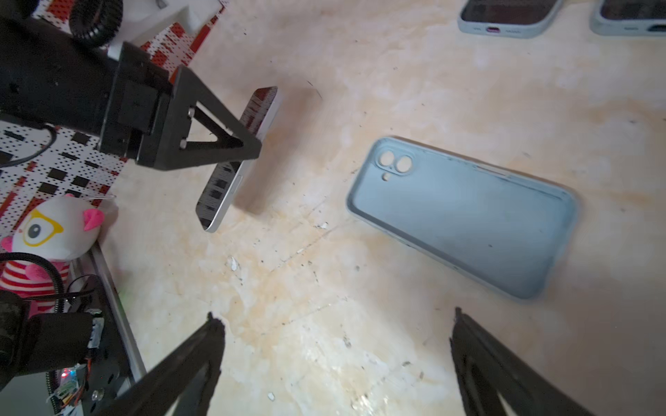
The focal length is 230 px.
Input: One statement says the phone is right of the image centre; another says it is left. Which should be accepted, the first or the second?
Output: the second
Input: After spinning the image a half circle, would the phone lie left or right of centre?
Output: right
